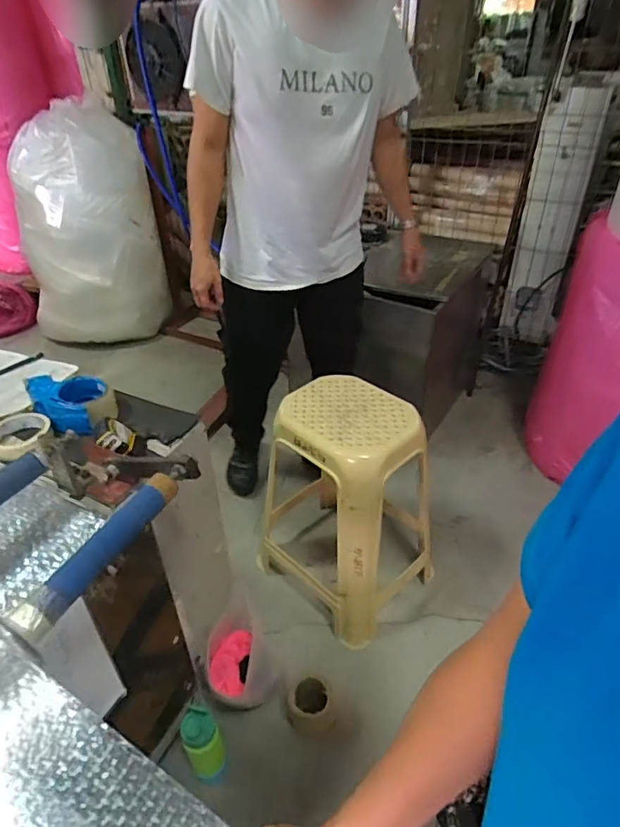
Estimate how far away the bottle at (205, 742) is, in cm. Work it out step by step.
Edges: (188, 706), (217, 780)
Real span ≈ 16.4 cm
Apparent span = √((217 − 188)² + (780 − 706)²) = 79 px
Focal length ≈ 510 px
Depth = focal length × real span / apparent span = 510 × 16.4 / 79 = 105.9 cm
